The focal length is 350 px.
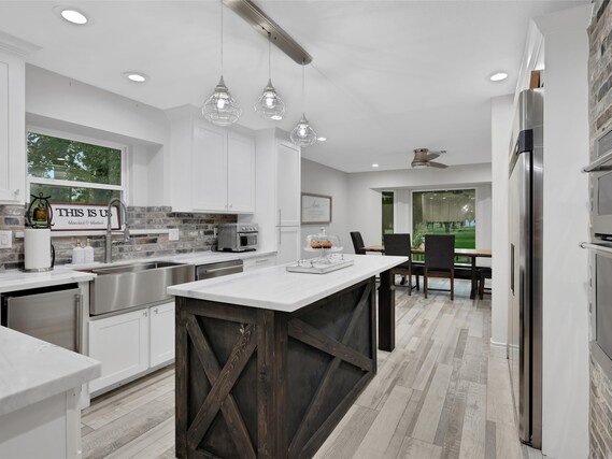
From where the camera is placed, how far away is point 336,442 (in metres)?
1.99

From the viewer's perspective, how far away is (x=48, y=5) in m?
1.98

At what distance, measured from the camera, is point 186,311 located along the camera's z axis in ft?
5.96

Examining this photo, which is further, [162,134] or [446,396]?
[162,134]

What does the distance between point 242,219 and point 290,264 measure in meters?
2.27

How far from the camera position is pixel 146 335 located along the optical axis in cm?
285

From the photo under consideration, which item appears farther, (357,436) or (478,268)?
(478,268)

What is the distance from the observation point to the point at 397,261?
2913mm

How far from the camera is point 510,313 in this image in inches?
101

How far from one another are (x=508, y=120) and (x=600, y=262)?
2144 millimetres

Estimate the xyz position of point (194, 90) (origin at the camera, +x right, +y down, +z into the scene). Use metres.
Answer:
(-1.00, -1.25, 3.18)

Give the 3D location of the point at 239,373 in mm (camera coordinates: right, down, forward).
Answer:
(-314, 683, 1671)

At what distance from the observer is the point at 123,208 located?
3.46 m

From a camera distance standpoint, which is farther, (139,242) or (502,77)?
(139,242)

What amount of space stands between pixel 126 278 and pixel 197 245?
1.49 metres

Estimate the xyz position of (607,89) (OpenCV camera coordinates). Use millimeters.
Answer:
(1308, -607, 1471)

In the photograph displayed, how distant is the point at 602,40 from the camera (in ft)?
5.02

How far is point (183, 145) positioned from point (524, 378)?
3.49 meters

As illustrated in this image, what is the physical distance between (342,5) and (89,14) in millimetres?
1444

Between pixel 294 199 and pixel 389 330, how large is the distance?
228cm

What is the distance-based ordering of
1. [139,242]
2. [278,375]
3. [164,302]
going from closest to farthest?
[278,375], [164,302], [139,242]

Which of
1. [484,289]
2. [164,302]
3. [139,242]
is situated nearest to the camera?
[164,302]

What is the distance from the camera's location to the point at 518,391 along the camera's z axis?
2014 millimetres
